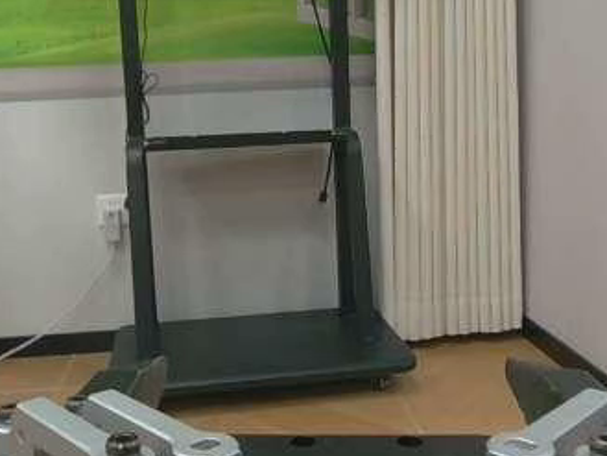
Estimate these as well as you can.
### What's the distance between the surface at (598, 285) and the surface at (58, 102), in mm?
approx. 1394 millimeters

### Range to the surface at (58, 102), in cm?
approx. 186.4 centimeters

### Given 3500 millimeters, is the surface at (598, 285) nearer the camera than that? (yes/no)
yes

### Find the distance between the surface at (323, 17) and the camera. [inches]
approx. 75.0 inches

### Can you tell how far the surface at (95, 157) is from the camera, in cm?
approx. 190.6 centimeters

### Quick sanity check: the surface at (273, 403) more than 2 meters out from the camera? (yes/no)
no

